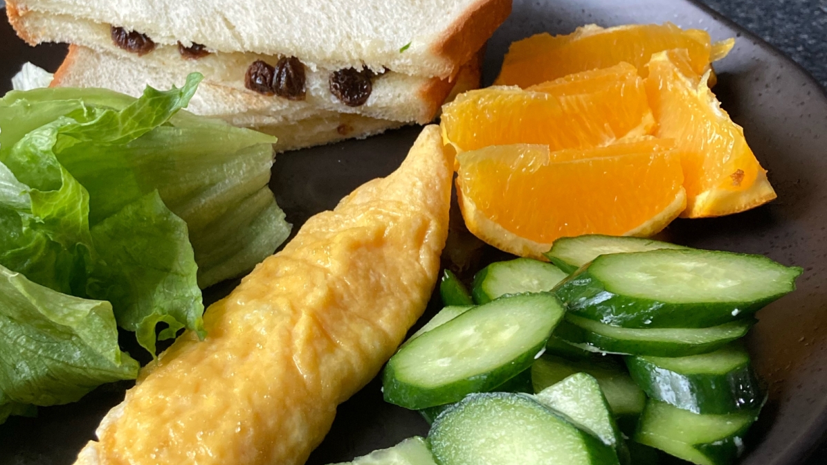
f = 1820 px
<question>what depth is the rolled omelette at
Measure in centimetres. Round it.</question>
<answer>37 cm</answer>
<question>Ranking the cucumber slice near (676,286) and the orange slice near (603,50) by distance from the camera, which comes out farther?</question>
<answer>the orange slice</answer>
